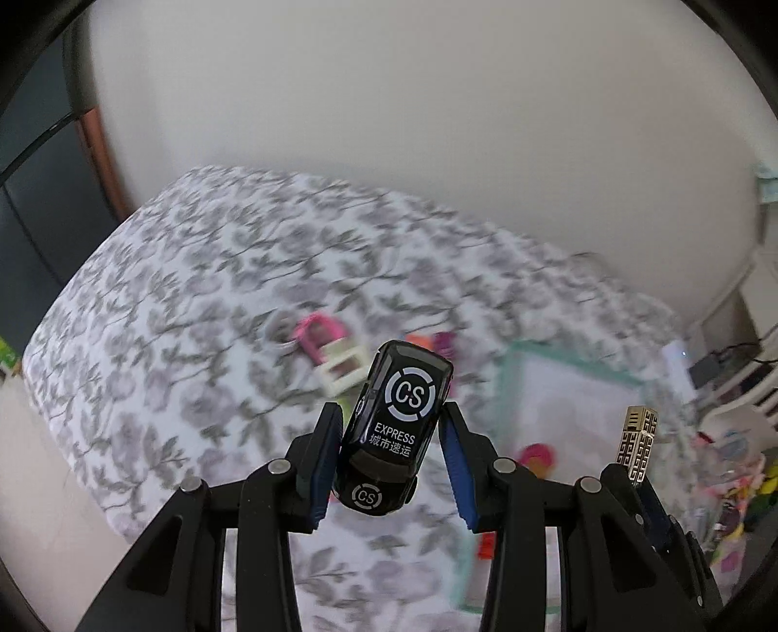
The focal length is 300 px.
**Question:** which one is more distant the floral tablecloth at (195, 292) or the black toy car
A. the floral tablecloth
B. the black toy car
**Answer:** A

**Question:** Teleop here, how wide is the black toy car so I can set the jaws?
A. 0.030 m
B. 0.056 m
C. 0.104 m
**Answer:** A

